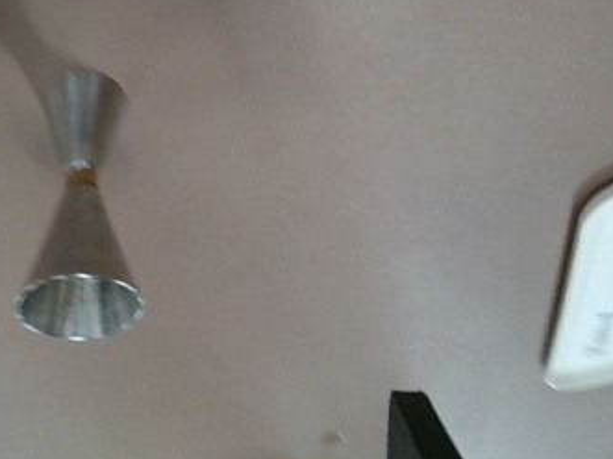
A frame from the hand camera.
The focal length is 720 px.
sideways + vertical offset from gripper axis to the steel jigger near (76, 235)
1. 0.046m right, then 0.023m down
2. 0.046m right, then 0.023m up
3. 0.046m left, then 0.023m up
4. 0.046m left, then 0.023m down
3
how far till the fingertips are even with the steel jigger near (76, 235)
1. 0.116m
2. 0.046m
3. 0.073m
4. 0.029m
1
